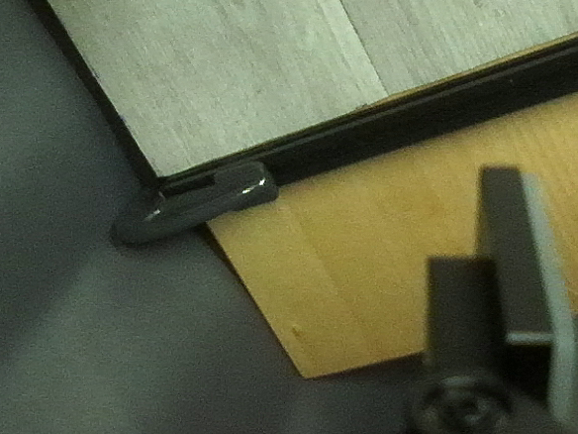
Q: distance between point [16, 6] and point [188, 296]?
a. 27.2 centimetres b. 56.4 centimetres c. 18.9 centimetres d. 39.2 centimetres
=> c.
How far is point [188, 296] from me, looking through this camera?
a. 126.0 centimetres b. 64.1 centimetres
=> b.
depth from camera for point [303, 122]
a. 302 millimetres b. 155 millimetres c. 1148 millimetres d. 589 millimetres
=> d.
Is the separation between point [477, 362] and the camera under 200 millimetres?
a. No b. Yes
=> b.
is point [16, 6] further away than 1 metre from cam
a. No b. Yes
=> a.
